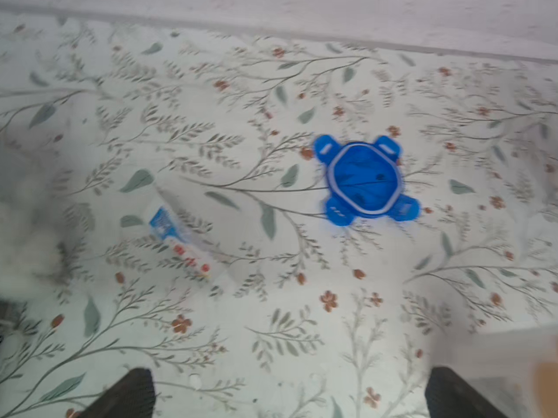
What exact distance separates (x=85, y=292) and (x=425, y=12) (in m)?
0.502

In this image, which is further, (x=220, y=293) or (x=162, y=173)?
(x=162, y=173)

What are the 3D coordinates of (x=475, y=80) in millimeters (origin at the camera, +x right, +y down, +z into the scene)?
(271, -165, 389)

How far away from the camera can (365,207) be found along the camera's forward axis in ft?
0.963

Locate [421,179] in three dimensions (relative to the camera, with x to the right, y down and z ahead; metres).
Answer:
(0.159, -0.030, 0.316)

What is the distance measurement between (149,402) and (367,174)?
0.270 m

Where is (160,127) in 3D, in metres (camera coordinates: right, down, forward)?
(-0.120, -0.078, 0.312)

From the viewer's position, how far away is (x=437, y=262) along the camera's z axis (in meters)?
0.278

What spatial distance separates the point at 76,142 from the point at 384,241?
12.29 inches

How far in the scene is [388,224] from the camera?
0.291 m

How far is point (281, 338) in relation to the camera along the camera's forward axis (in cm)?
24.1

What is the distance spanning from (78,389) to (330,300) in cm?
19.8

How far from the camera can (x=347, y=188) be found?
0.299m

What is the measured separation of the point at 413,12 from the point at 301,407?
1.526 feet

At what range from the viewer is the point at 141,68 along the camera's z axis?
342 mm

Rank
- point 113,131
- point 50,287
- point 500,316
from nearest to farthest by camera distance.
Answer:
1. point 50,287
2. point 500,316
3. point 113,131

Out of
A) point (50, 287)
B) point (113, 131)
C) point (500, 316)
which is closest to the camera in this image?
point (50, 287)

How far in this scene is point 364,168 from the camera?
310 millimetres

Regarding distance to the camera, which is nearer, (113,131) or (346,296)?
(346,296)

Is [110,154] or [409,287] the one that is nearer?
[409,287]

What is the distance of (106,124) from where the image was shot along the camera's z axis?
12.16 inches

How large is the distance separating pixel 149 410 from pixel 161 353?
6.05 inches

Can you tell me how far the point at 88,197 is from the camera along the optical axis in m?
0.277
